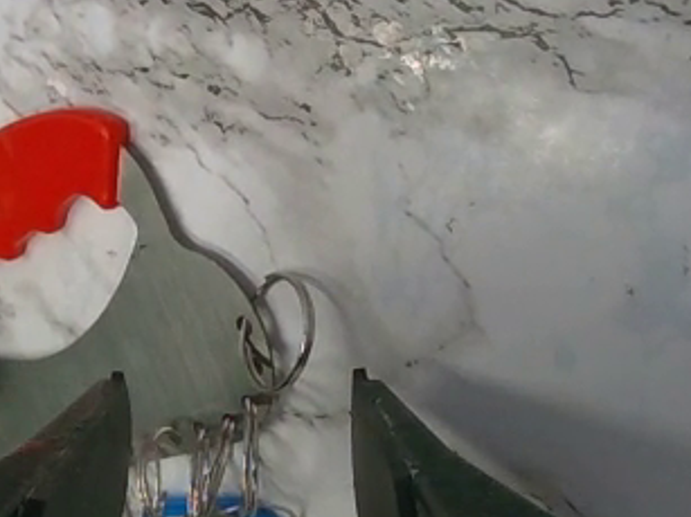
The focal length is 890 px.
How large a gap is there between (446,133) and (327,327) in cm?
4.6

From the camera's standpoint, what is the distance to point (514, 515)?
0.293 ft

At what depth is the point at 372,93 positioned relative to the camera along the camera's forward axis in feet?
0.477

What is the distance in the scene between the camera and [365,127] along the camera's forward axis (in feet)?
0.486

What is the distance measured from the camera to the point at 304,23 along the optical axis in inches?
5.89

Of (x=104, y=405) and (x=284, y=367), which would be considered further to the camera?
(x=284, y=367)

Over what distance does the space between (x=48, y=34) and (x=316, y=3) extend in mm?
75

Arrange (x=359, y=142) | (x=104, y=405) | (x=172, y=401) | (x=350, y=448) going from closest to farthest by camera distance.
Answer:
(x=104, y=405) → (x=359, y=142) → (x=350, y=448) → (x=172, y=401)

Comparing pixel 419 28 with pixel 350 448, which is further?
pixel 350 448

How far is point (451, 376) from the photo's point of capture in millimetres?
152

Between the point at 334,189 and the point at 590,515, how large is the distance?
0.068m

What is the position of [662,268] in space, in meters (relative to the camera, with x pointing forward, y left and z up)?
(0.126, -0.044, -0.001)

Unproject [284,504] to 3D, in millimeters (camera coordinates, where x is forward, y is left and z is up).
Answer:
(187, 13, -53)

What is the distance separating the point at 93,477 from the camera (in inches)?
4.53

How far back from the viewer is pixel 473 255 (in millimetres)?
143

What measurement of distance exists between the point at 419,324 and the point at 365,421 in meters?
0.025

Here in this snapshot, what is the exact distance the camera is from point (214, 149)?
0.170m

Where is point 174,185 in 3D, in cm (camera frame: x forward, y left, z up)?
(18.0, 3.5, 1.5)

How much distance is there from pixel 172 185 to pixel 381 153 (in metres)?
0.053

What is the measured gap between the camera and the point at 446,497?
0.307ft

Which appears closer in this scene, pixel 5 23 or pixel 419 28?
pixel 419 28

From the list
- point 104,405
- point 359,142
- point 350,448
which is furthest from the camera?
point 350,448
